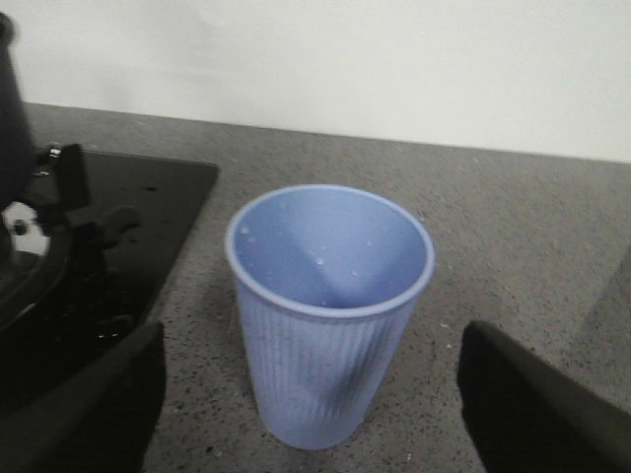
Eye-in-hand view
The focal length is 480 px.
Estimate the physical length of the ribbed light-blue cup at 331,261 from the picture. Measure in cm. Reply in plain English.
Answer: From one end to the other, the ribbed light-blue cup at 331,261 is roughly 11.5 cm.
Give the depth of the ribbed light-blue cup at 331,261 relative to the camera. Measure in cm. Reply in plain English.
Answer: Judging by eye, the ribbed light-blue cup at 331,261 is 24.5 cm from the camera.
